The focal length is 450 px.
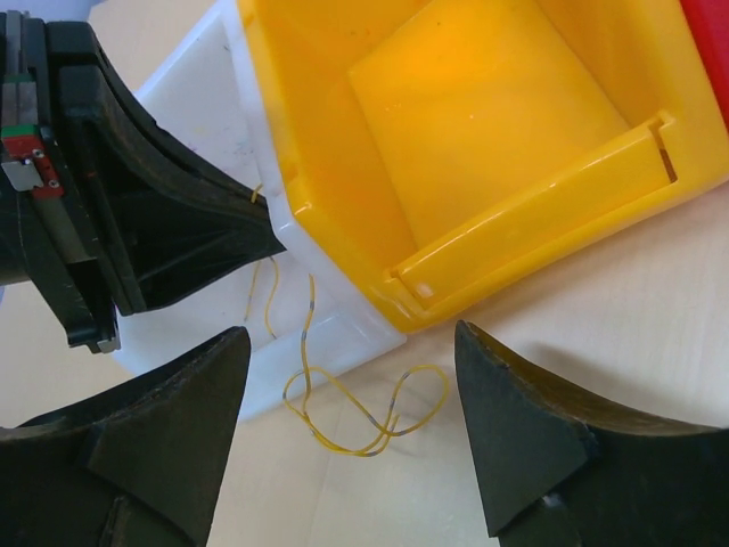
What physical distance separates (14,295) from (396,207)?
50.0 centimetres

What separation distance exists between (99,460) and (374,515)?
0.16 metres

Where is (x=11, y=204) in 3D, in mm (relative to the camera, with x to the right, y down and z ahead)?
(-98, -20, 123)

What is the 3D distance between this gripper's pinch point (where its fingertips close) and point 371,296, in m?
0.02

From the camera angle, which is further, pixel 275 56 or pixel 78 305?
pixel 275 56

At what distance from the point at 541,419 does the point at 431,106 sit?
183 millimetres

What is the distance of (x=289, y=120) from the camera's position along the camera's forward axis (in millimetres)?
163

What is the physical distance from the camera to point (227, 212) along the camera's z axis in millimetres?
178

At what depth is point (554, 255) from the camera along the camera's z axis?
14.7 cm

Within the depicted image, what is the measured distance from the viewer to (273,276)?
268 millimetres

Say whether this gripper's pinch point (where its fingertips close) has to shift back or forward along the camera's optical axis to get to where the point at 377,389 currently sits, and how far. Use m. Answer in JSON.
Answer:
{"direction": "forward", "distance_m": 0.064}

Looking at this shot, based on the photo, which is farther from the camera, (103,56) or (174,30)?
(174,30)

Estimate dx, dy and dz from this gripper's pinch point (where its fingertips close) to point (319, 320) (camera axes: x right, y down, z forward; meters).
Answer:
(-0.014, -0.002, 0.031)

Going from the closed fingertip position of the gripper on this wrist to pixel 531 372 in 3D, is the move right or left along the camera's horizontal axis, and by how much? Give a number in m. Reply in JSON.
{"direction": "right", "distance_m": 0.042}

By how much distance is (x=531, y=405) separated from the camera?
82 mm

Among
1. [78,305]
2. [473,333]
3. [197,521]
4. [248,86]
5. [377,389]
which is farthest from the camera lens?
[377,389]

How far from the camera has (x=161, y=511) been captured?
0.09 m

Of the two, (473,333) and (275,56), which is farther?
(275,56)

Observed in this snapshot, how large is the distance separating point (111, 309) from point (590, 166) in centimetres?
17.4

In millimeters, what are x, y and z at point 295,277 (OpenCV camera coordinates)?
(-40, 0, 256)

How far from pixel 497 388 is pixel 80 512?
8.1cm

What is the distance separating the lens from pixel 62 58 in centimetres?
12.4

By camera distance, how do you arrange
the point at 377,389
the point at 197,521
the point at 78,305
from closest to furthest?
the point at 197,521 < the point at 78,305 < the point at 377,389

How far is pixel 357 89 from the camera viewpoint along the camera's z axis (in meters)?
0.25

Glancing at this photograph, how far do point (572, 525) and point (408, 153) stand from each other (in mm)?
186

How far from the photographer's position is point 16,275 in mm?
144

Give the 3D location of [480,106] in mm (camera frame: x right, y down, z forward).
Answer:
(53, -79, 209)
